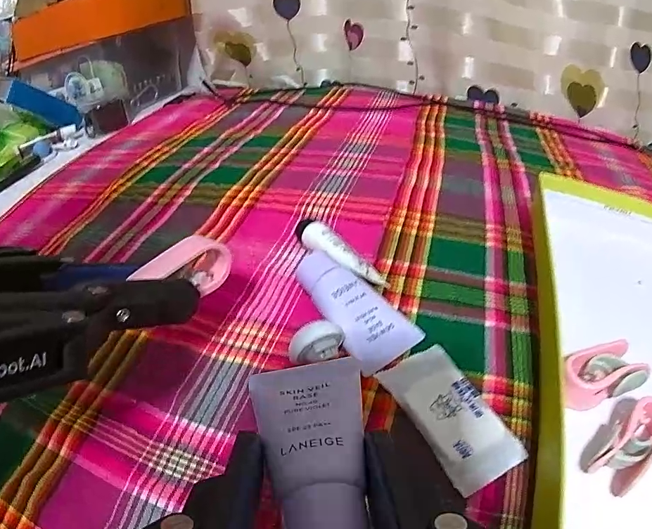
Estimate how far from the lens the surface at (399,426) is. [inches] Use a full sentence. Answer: Looking through the camera, the surface at (399,426) is about 6.7 inches away.
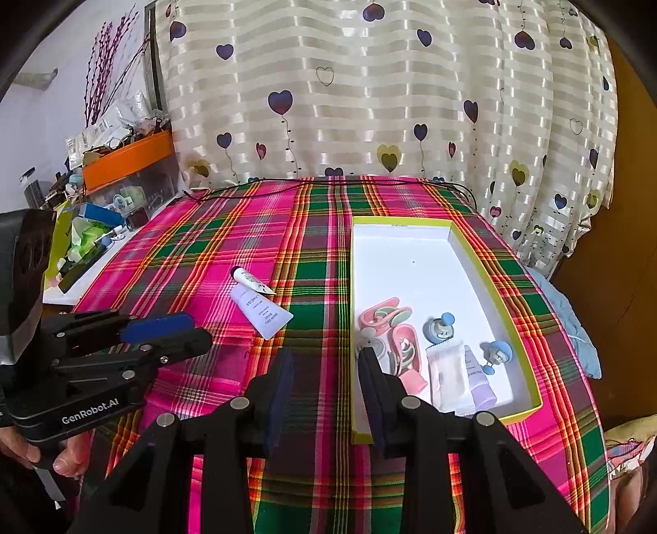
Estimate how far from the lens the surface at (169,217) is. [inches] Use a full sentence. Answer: Looking through the camera, the surface at (169,217) is about 20.2 inches away.
